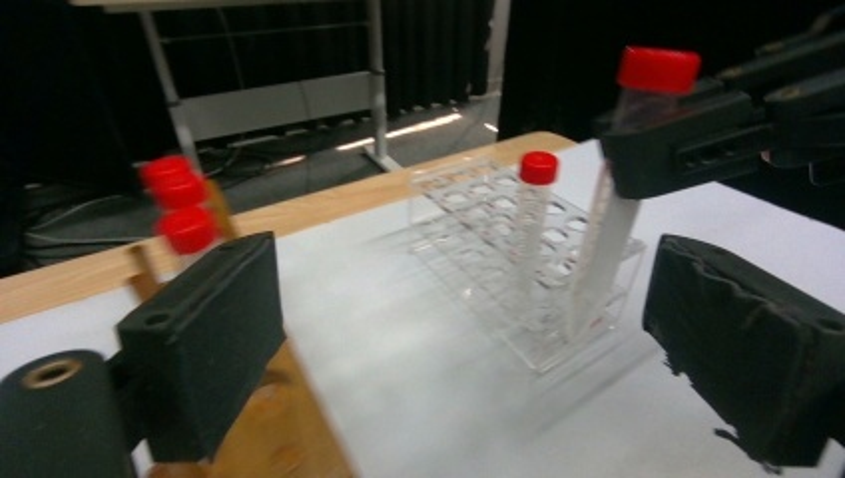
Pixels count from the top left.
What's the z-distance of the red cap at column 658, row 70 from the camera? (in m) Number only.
0.125
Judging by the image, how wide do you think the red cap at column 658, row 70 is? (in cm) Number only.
1.1
